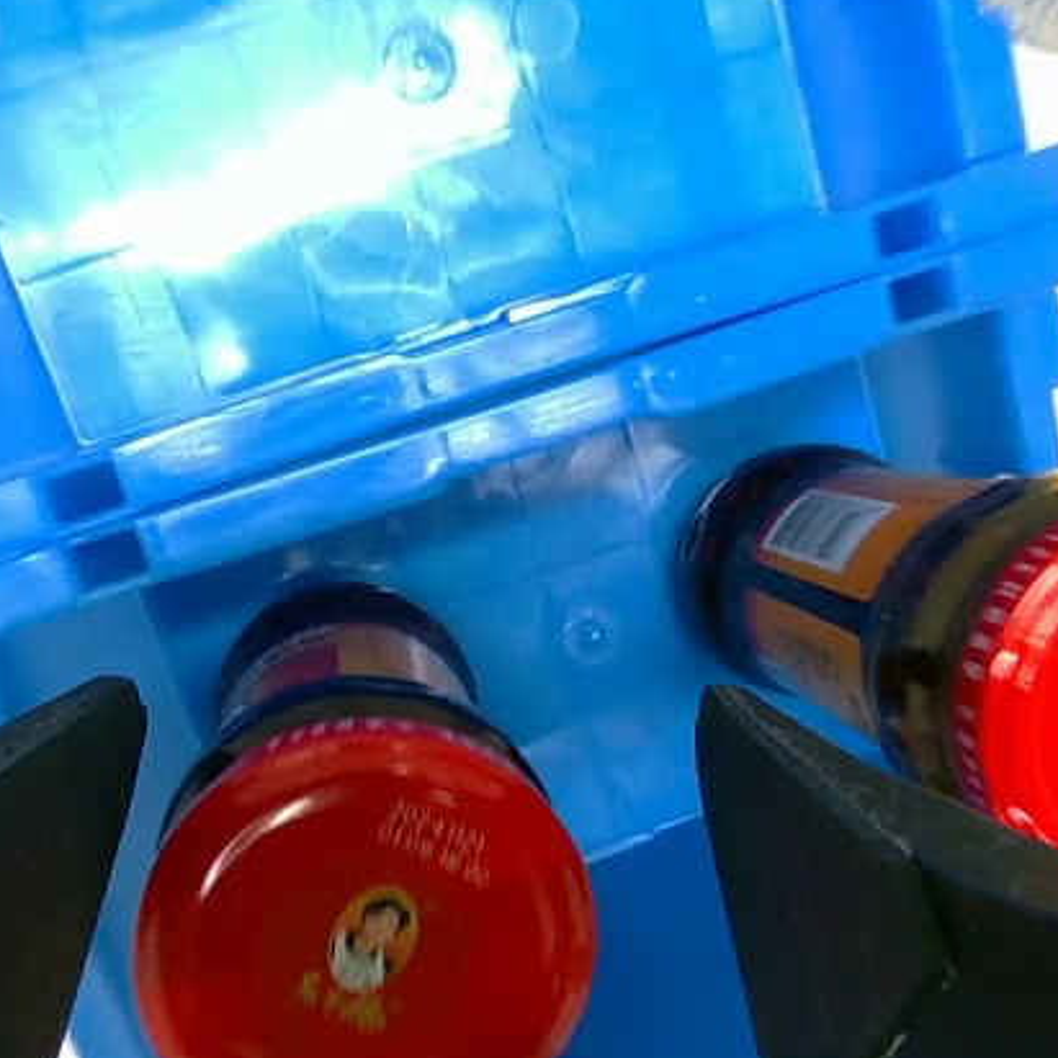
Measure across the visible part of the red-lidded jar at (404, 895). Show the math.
Real size ≈ 6.1 cm
Opposite edges: (174, 810), (594, 966)
Apparent size = sqrt((594 - 174)^2 + (966 - 810)^2) = 448 px
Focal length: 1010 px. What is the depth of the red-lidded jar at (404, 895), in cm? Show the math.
Depth = focal length * real size / apparent size = 1010 * 6.1 / 448 = 13.8 cm
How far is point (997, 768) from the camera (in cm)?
15.0
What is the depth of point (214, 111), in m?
0.24
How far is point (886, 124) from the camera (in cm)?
23.5
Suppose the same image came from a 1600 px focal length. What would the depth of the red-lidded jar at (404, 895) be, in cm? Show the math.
Depth = focal length * real size / apparent size = 1600 * 6.1 / 448 = 21.8 cm
